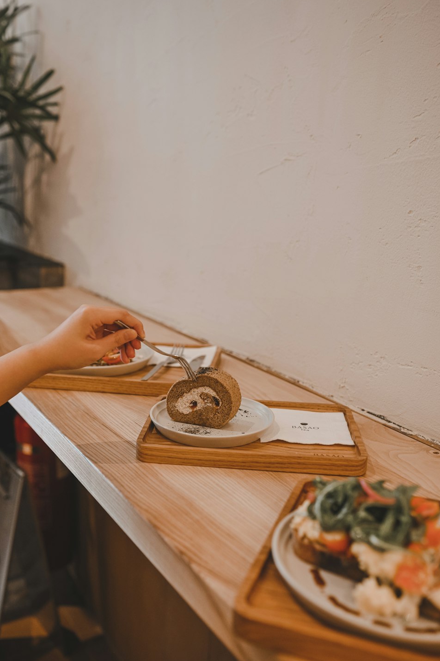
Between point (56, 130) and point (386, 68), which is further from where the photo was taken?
point (56, 130)

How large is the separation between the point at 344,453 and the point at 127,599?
0.99 metres

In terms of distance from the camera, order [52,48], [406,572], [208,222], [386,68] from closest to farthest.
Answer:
[406,572] → [386,68] → [208,222] → [52,48]

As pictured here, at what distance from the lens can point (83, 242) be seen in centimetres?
238

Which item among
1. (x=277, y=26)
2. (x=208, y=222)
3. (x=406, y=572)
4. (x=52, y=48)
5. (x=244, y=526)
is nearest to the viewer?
(x=406, y=572)

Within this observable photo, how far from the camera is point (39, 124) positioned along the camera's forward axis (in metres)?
2.74

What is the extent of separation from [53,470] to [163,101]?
130 cm

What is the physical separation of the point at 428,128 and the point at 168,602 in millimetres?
1252

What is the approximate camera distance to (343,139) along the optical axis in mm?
1198

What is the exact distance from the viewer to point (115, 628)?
5.48 feet

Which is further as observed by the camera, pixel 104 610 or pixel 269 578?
pixel 104 610

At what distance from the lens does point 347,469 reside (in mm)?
888

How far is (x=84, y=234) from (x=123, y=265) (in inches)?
15.2

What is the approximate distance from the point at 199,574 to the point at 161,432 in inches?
13.6

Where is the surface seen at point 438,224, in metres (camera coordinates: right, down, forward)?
(0.42, -0.20, 1.03)

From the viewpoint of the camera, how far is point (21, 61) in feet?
9.45

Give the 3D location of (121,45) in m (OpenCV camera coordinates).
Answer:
(-0.36, -1.05, 1.97)

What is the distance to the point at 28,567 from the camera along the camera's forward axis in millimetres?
1719

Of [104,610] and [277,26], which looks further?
[104,610]

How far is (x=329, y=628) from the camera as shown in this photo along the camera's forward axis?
0.54 meters

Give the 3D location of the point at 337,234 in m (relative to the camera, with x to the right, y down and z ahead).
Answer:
(0.27, -0.22, 1.24)

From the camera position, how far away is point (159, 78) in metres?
1.79

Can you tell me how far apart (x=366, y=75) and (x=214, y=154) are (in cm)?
57
